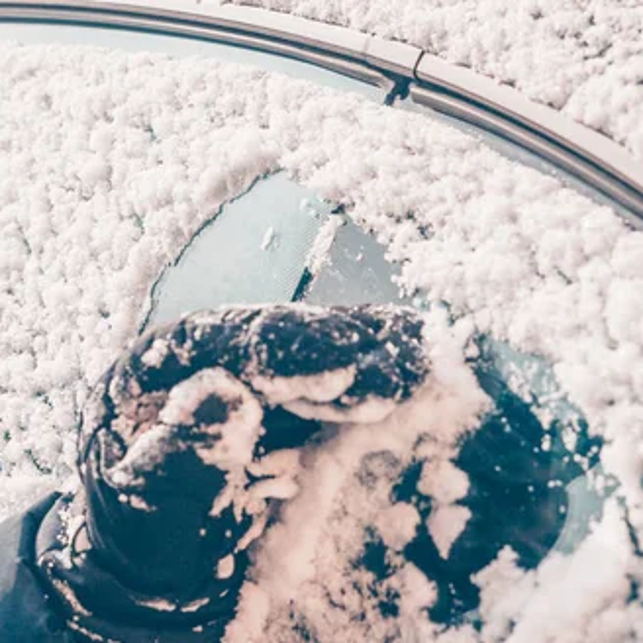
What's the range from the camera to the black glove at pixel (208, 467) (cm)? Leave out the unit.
49.0

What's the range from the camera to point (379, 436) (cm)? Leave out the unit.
52.6

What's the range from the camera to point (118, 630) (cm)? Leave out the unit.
51.5

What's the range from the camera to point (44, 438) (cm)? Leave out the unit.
67.3

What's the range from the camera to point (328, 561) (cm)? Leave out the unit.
54.2

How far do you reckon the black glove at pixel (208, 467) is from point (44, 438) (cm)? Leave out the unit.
21.4

